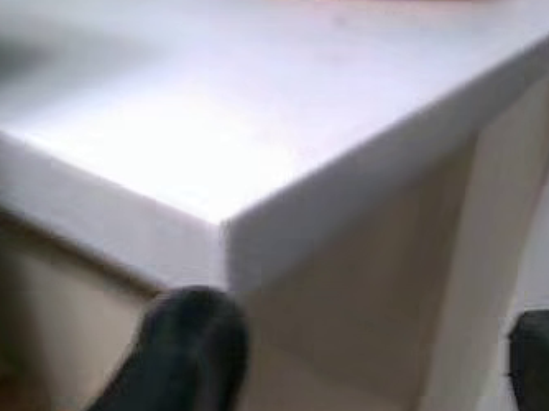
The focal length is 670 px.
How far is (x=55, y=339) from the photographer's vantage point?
32.9cm

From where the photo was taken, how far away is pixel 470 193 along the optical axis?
0.482m

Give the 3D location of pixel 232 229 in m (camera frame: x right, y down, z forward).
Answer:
(-0.013, 0.008, 0.220)

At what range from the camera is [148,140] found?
0.270m

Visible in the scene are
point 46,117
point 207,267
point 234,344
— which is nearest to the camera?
point 234,344

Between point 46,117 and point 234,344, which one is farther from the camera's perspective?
point 46,117

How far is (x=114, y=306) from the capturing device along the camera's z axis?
27.9 centimetres

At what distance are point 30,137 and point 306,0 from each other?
0.265 metres

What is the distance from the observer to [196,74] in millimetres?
338

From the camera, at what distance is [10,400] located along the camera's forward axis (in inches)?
15.01

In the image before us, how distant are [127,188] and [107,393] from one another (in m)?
0.168

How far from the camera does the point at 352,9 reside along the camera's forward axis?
1.531 ft

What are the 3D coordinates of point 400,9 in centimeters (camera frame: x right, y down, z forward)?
(8.8, -13.7, 47.6)

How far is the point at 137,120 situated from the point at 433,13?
0.873 ft

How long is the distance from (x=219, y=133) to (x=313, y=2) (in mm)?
229

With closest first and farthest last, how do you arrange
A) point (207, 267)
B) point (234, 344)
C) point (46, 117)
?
point (234, 344) → point (207, 267) → point (46, 117)

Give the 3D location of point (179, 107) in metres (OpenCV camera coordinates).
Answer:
(-0.041, -0.042, 0.301)

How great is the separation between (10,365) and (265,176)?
216 millimetres

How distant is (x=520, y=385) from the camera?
0.315 feet

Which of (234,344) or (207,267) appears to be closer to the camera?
(234,344)

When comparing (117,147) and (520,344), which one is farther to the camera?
(117,147)

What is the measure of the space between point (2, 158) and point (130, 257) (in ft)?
0.234

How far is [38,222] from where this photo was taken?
0.275 m
